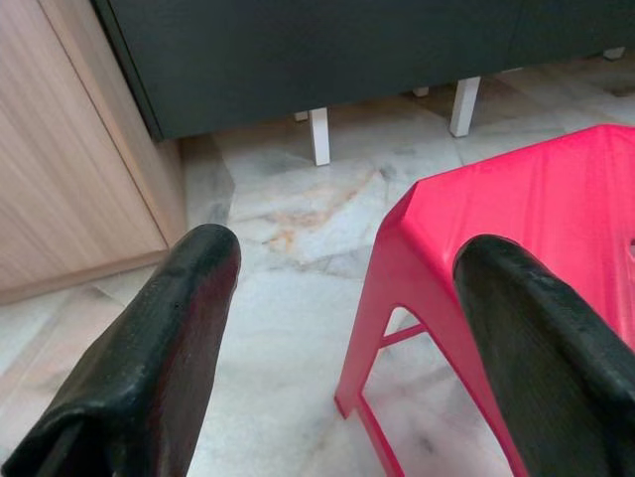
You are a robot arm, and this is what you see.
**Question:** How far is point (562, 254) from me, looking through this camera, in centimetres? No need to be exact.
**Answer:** About 25 cm.

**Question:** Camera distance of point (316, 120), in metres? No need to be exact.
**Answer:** Maybe 0.97 m.

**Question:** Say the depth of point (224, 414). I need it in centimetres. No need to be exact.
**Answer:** That's 64 cm.

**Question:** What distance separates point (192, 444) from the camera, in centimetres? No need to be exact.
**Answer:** Roughly 7 cm from the viewpoint.

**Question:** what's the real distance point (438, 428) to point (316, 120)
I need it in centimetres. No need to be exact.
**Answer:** I get 71 cm.

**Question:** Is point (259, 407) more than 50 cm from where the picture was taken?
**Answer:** yes

